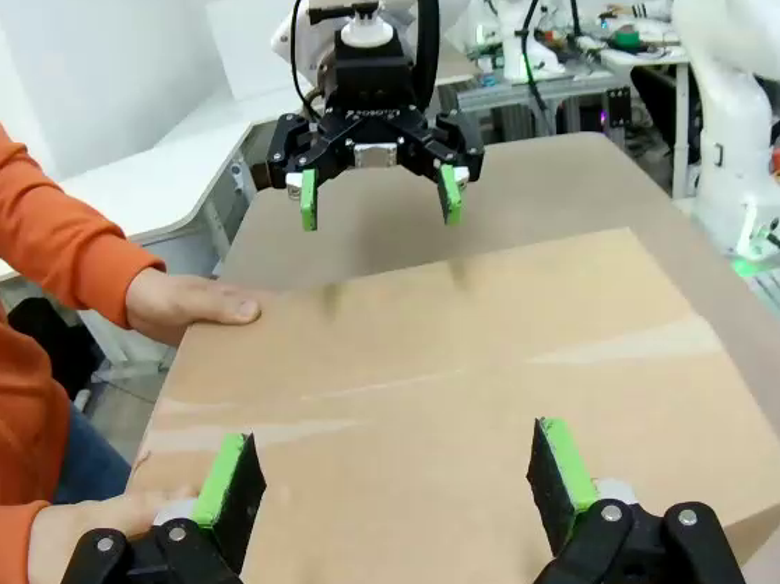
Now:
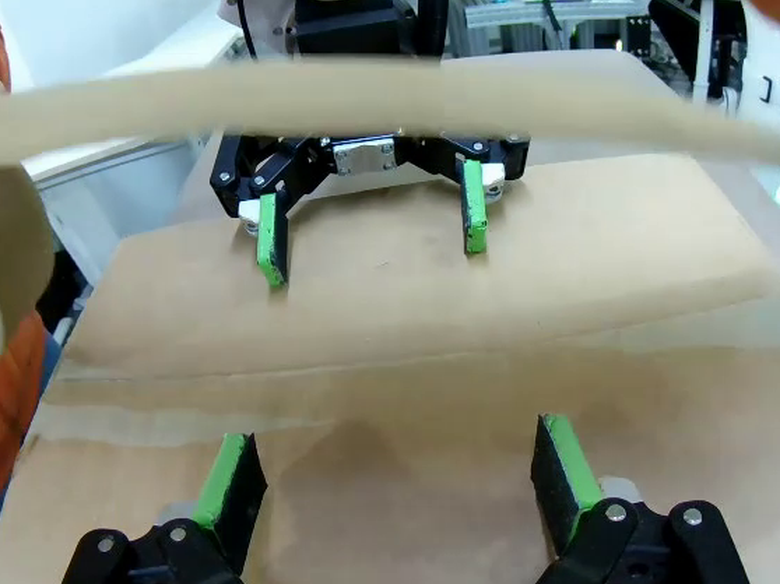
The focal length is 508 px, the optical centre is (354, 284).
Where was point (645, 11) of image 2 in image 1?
[625, 83]
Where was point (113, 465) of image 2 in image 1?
hidden
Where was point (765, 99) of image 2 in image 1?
[718, 164]
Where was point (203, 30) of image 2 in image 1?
[213, 118]
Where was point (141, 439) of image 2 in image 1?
hidden
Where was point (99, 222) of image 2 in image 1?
hidden
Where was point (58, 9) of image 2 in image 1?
[76, 94]
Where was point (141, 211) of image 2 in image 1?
hidden
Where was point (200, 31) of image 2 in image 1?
[211, 119]
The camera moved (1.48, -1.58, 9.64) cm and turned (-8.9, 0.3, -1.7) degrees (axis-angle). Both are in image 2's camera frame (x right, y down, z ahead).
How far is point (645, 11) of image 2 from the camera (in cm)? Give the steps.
Match in image 1: (625, 83)
Lens distortion: too large to triangulate
Estimated depth ≈ 122.4 cm
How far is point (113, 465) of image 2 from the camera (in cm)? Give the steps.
Match in image 1: hidden, so can't triangulate
Estimated depth ≈ 16.9 cm
